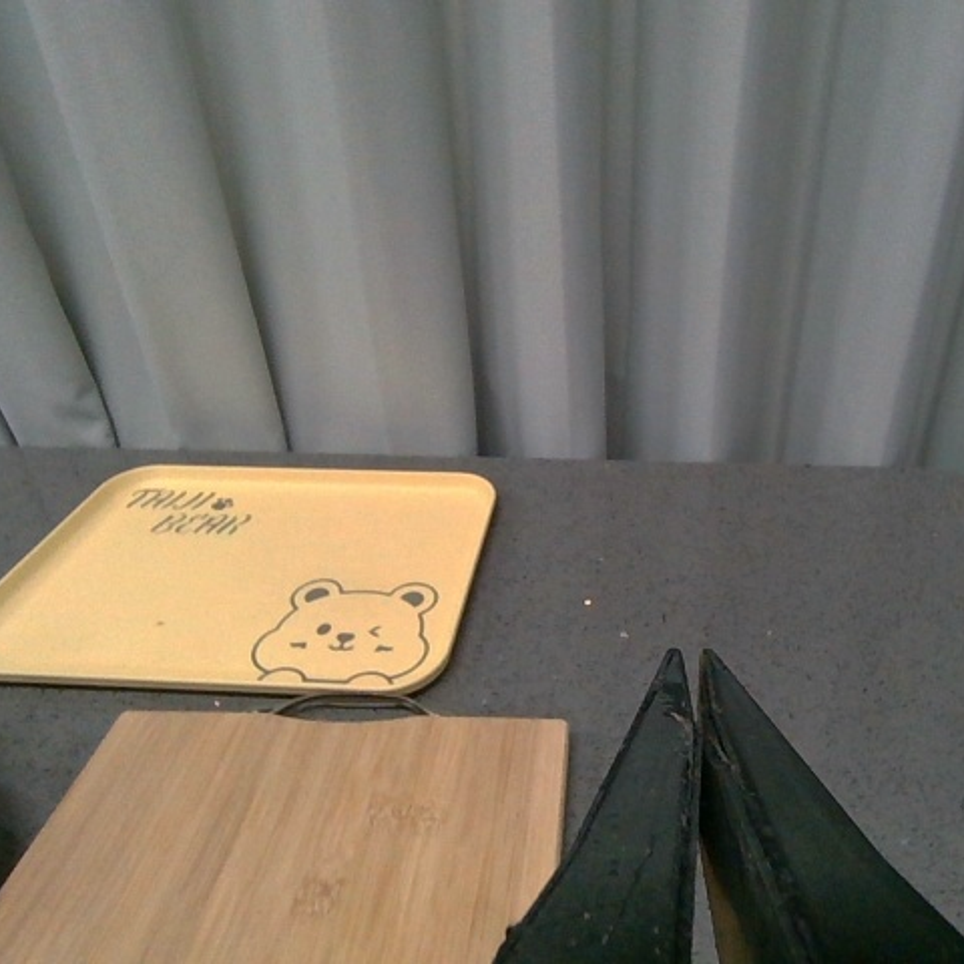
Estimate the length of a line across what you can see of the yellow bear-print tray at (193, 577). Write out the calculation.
True size ≈ 30.4 cm
Edge pixels: (10, 573), (467, 584)
Size in pixels = √((467 - 10)² + (584 - 573)²) = 457 px
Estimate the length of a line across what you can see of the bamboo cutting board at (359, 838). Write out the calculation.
True size ≈ 23.6 cm
Edge pixels: (39, 838), (559, 838)
Size in pixels = 559 - 39 = 520 px
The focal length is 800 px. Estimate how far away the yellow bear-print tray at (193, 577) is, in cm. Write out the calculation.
Depth = focal length · true size / size in pixels = 800 · 30.4 / 457 = 53.2 cm
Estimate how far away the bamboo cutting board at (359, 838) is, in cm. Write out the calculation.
Depth = focal length · true size / size in pixels = 800 · 23.6 / 520 = 36.3 cm
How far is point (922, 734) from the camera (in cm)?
42.6
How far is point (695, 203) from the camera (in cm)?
57.8
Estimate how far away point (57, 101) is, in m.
0.510
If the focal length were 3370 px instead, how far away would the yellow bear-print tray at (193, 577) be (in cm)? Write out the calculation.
Depth = focal length · true size / size in pixels = 3370 · 30.4 / 457 = 224.2 cm
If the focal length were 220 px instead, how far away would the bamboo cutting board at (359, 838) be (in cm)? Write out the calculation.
Depth = focal length · true size / size in pixels = 220 · 23.6 / 520 = 10.0 cm
